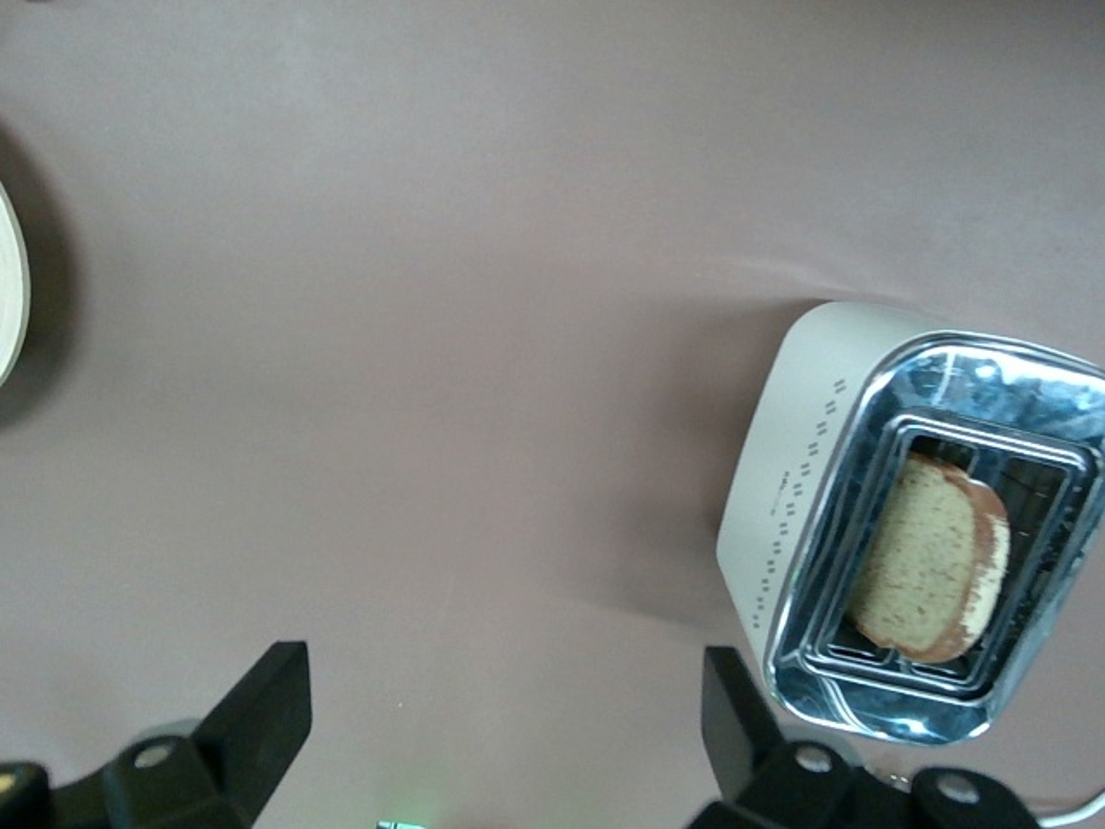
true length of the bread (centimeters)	10
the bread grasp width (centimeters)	7
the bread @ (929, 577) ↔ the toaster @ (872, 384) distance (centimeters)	11
